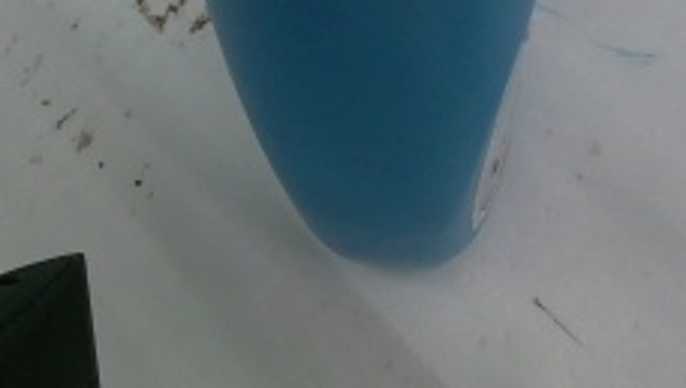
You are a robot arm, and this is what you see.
the surface at (115, 43) depth from viewpoint = 8.0 inches
closer to camera (the surface at (506, 326) vs the surface at (31, 200)) = The surface at (506, 326)
the surface at (675, 323) camera distance = 6.1 inches
depth to the surface at (669, 34) = 7.0 inches
depth reading for the surface at (323, 332) = 6.6 inches
the surface at (136, 314) distance from lens = 6.9 inches
range the surface at (669, 34) to the surface at (115, 43) = 6.2 inches
the surface at (675, 323) to the surface at (31, 200) dist = 7.0 inches
